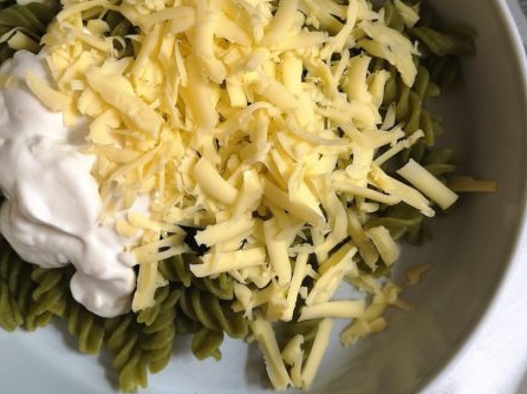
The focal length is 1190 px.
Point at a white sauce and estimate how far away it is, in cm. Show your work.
Position in the image: (50, 192)
Edges: (2, 65), (116, 315)
Size in pixels = √((116 - 2)² + (315 - 65)²) = 275 px
Actual size ≈ 7.3 cm
Distance = focal length × actual size / size in pixels = 1190 × 7.3 / 275 = 31.6 cm
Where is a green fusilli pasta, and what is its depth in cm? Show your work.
Position in the image: (143, 341)
Edges: (118, 387), (171, 290)
Size in pixels = √((171 - 118)² + (387 - 290)²) = 111 px
Actual size ≈ 3.2 cm
Distance = focal length × actual size / size in pixels = 1190 × 3.2 / 111 = 34.3 cm
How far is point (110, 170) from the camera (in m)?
0.313
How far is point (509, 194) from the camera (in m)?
0.332
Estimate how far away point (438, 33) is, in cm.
34.3
